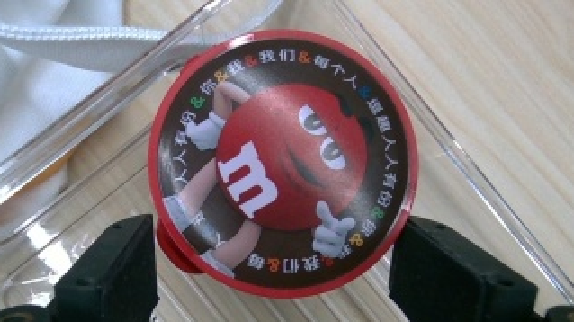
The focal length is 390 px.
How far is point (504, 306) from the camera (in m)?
0.066
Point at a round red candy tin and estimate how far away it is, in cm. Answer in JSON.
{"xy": [285, 162], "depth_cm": 7.6}
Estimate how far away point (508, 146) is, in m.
0.179
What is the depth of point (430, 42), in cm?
18.0
